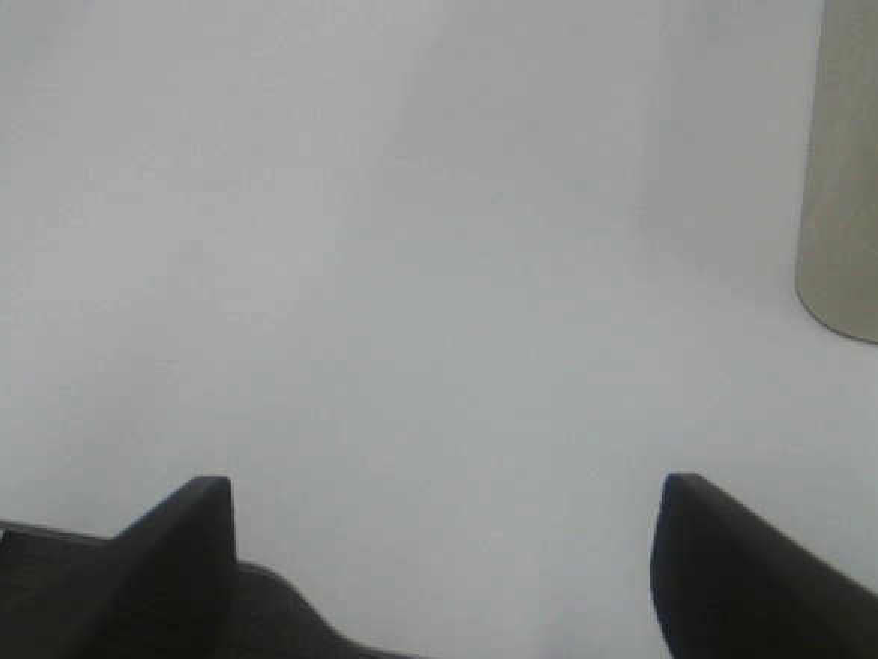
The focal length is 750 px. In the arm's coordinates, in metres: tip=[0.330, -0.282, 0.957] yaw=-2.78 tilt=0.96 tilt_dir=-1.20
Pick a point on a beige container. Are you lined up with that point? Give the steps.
Beige container: pixel (860, 228)
Where the gripper would land if lowered vertically: below the picture
Error right in the picture ≈ 0.191 m
Error up in the picture ≈ 0.189 m
Picture right, in the arm's axes = (cos(yaw), sin(yaw)) = (cos(-2.78), sin(-2.78)) = (-0.935, -0.354)
Picture up, in the arm's axes = (-sin(yaw), cos(yaw)) = (0.354, -0.935)
Move = error right * picture right + error up * picture up = 0.191 * (-0.935, -0.354) + 0.189 * (0.354, -0.935) = (-0.112, -0.244) m
Goal = tip + move = (0.330, -0.282) + (-0.112, -0.244) = (0.218, -0.526) m
Length of the move = sqrt((-0.112)^2 + (-0.244)^2) = 0.268 m
Lined up (within 0.02 m)? 0.268 >= 0.02, so no
